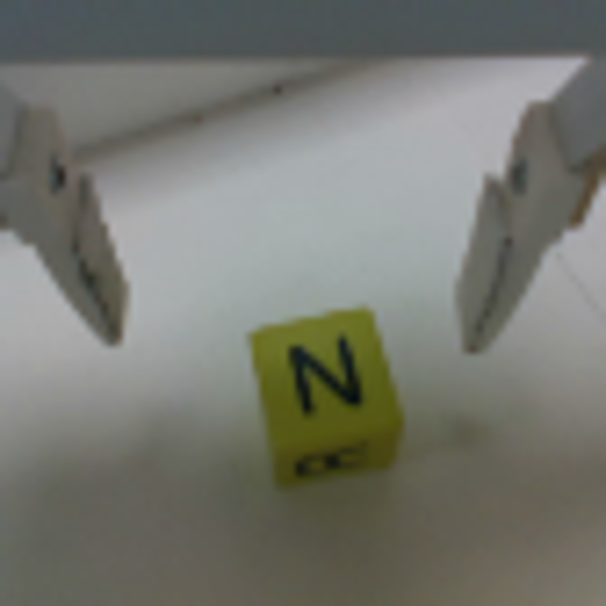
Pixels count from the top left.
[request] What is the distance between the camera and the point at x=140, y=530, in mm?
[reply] 210 millimetres.
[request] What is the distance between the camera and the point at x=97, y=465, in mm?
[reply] 220 millimetres.
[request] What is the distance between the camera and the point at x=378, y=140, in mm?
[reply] 281 millimetres.
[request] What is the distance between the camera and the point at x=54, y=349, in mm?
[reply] 239 millimetres.
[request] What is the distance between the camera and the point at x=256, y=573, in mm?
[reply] 203 millimetres.
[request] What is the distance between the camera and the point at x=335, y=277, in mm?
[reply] 251 millimetres.
